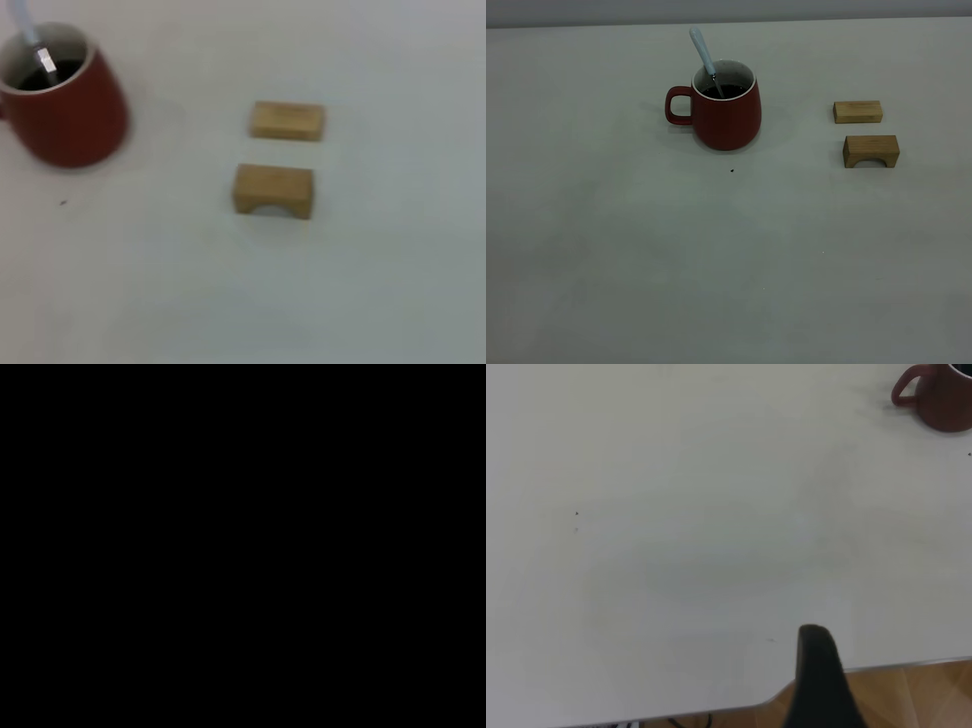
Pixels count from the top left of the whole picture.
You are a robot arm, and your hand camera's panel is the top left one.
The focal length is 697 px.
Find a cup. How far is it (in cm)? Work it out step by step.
Position in the image: (67, 105)
Edges: (10, 124), (110, 69)
Apparent span = √((110 - 10)² + (124 - 69)²) = 114 px
Physical span ≈ 8.6 cm
Depth = focal length × physical span / apparent span = 697 × 8.6 / 114 = 52.6 cm
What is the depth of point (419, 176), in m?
0.573
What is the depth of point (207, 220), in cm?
55.2
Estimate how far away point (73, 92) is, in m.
0.518
